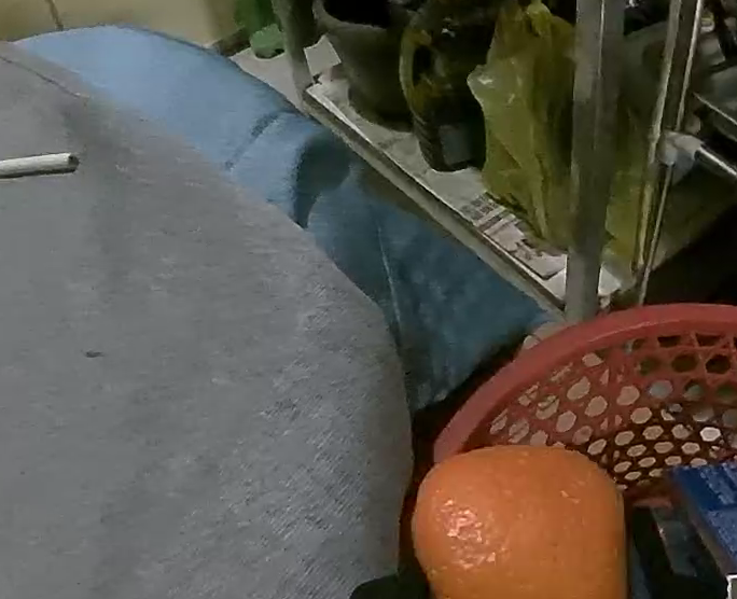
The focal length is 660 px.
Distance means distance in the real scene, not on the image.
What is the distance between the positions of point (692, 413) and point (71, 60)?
1.473 ft

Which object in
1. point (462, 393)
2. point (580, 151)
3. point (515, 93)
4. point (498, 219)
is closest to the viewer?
point (462, 393)

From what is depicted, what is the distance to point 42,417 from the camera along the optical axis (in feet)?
0.742

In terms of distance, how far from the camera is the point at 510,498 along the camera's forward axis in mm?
90

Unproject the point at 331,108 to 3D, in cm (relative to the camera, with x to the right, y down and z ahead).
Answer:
(-6.7, -30.0, 101.8)

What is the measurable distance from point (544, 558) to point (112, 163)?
283 mm

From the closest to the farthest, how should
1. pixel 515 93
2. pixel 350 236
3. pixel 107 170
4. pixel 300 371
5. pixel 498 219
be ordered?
pixel 300 371 → pixel 350 236 → pixel 107 170 → pixel 515 93 → pixel 498 219

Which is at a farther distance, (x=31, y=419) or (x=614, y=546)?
(x=31, y=419)

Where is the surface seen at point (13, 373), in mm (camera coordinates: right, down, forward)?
(-149, 26, 244)

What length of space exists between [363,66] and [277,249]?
700mm

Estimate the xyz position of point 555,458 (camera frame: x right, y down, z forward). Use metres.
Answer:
(0.029, 0.025, 0.098)

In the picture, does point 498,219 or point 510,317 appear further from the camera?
point 498,219

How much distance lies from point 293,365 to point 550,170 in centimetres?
51.8

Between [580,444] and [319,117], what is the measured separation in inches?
33.95

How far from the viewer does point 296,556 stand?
17.2 cm

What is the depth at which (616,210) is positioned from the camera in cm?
58.7

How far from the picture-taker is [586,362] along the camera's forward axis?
0.263m

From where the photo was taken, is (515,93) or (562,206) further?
(562,206)

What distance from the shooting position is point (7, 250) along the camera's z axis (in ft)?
0.973

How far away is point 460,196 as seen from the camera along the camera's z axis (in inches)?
32.20

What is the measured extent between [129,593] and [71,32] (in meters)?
0.441

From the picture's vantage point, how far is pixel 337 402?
0.198 m

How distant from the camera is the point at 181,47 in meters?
0.385
